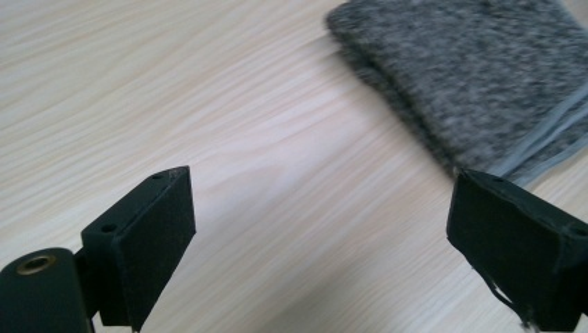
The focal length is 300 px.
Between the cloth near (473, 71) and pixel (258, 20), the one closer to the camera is the cloth near (473, 71).
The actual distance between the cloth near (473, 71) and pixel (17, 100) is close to 27.9 centimeters.
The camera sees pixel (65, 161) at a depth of 16.9 centimeters.
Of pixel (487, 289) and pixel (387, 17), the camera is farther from pixel (387, 17).
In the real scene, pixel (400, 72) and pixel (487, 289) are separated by 11.9 centimeters, point to point.
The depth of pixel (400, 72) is 17.0 centimeters.
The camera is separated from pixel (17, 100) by 18.8 centimeters.
